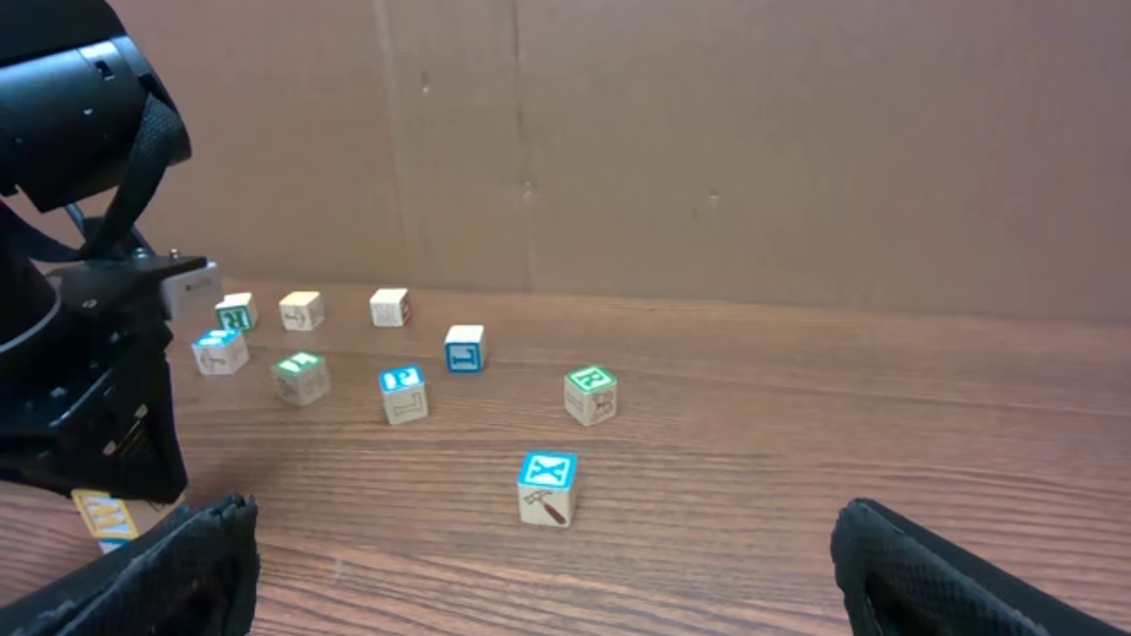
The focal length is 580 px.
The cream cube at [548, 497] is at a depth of 0.32 m.
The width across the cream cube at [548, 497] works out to 0.03 m.
